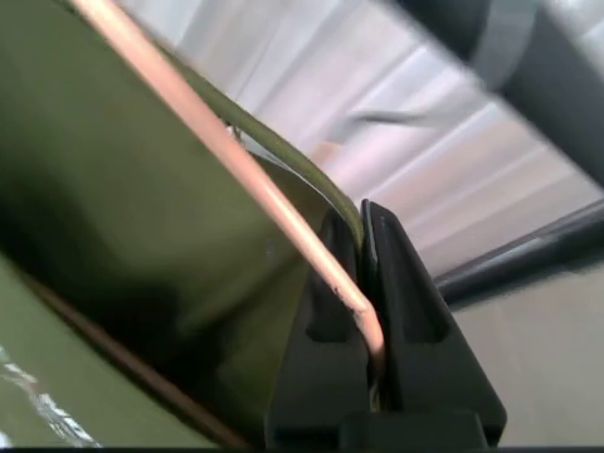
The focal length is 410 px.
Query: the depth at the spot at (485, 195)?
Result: Estimated at 111.5 cm.
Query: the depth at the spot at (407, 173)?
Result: Estimated at 103.2 cm.
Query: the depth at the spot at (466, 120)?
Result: Estimated at 87.4 cm.
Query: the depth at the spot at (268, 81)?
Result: Estimated at 80.3 cm.
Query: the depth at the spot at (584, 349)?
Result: Estimated at 102.8 cm.
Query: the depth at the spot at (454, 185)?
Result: Estimated at 107.0 cm.
